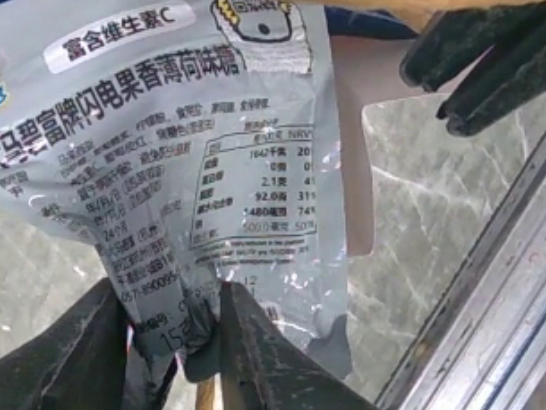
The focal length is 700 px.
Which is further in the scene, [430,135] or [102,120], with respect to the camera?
[430,135]

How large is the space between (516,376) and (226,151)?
1.329 ft

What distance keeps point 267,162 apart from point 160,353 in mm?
45

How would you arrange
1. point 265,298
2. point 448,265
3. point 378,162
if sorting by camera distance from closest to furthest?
point 265,298 < point 378,162 < point 448,265

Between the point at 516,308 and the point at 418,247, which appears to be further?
the point at 516,308

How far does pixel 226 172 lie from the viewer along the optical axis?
0.14 meters

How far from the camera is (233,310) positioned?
120 mm

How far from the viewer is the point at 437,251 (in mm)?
440

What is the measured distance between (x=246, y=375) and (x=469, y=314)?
39.0 cm

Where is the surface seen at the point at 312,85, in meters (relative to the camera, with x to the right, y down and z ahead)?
(0.008, -0.025, 0.146)

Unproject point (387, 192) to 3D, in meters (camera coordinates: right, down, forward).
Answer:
(0.065, -0.007, 0.416)

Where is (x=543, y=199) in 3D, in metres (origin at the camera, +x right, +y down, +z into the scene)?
(0.170, -0.003, 0.462)

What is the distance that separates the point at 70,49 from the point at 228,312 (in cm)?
6.0

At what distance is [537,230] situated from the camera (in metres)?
0.47

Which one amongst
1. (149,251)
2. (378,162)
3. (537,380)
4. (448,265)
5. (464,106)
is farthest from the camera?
(537,380)

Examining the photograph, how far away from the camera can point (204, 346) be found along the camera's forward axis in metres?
0.13

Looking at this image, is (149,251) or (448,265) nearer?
(149,251)

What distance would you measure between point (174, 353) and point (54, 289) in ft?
0.79

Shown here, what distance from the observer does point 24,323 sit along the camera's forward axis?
13.74 inches

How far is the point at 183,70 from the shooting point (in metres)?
0.14

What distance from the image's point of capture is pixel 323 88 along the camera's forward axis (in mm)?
147

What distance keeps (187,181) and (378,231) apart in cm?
29.3

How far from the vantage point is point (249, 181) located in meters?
0.14
